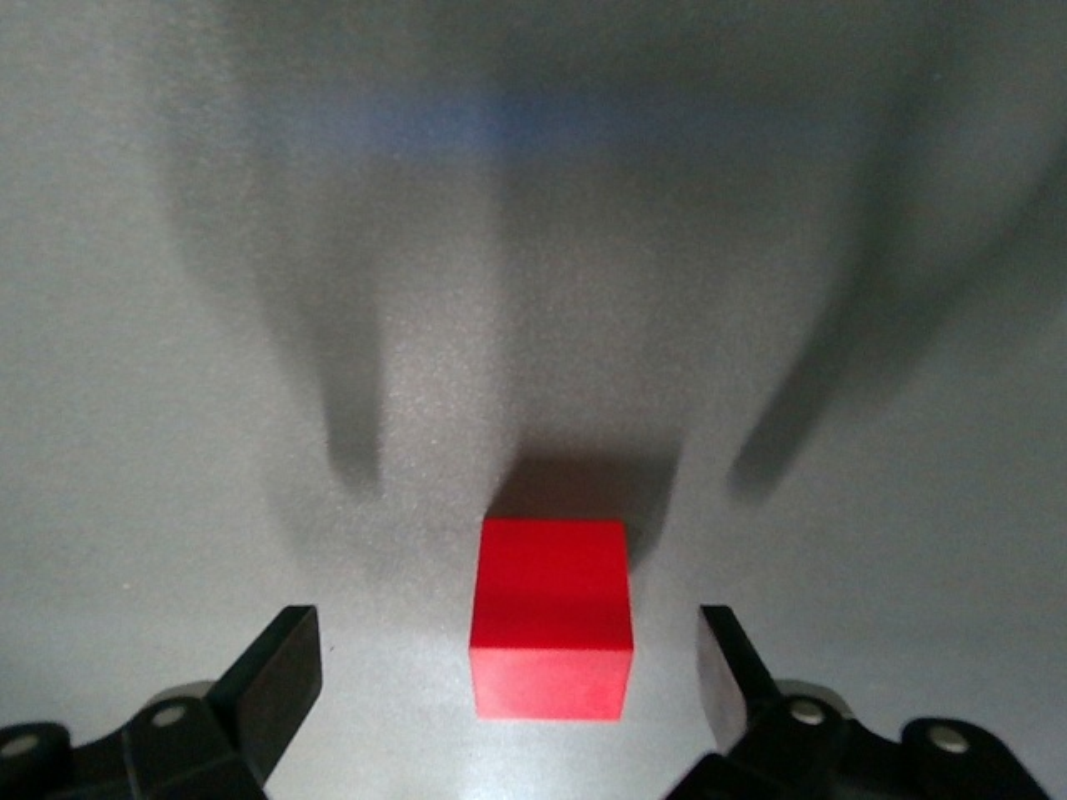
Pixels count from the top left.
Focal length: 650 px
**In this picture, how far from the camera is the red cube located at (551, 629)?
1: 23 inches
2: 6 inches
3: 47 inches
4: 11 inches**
2

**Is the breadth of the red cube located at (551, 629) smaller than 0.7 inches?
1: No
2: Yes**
1

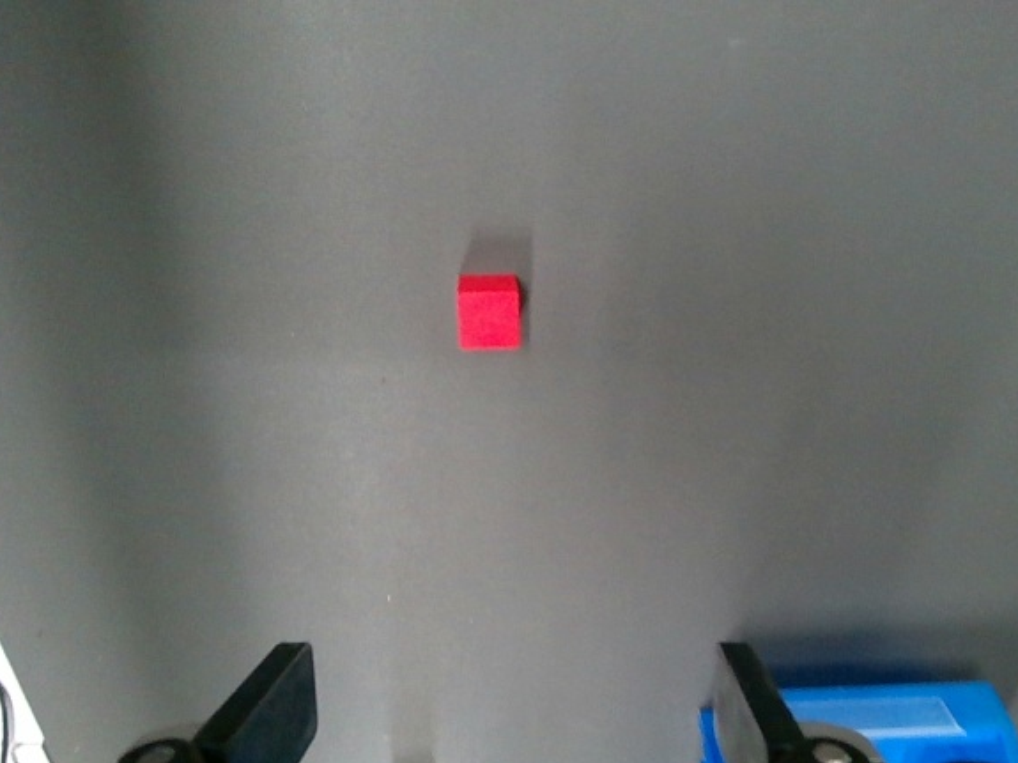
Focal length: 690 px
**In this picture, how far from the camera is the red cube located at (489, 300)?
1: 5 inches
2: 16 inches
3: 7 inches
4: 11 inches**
2

